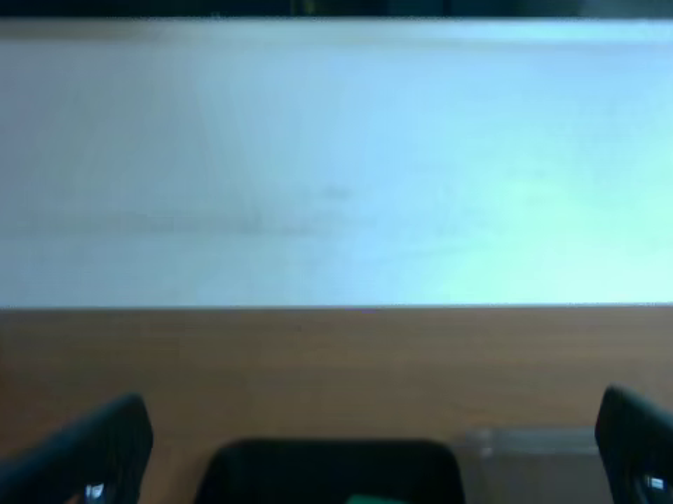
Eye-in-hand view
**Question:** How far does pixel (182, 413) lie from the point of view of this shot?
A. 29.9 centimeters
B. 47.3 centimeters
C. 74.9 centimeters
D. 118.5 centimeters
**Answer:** B. 47.3 centimeters

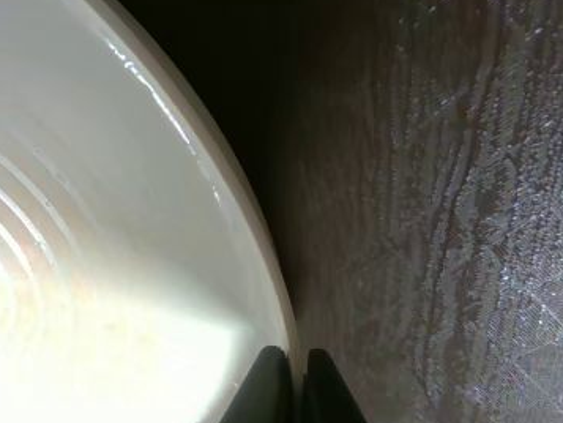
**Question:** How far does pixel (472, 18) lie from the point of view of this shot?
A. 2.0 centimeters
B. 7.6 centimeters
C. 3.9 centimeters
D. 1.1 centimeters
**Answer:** B. 7.6 centimeters

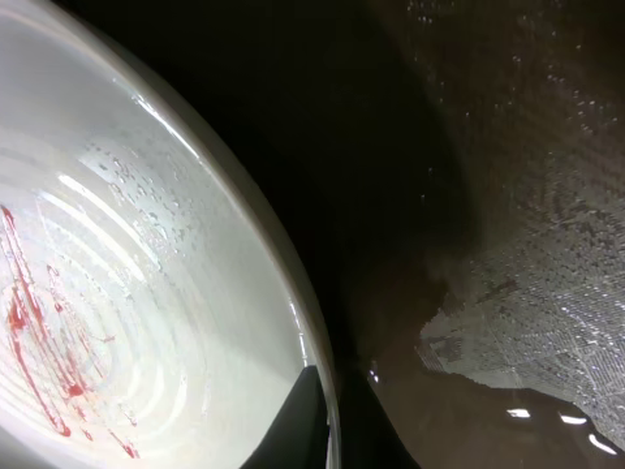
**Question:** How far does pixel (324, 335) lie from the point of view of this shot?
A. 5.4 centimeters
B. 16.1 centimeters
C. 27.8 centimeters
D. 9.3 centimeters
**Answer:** D. 9.3 centimeters

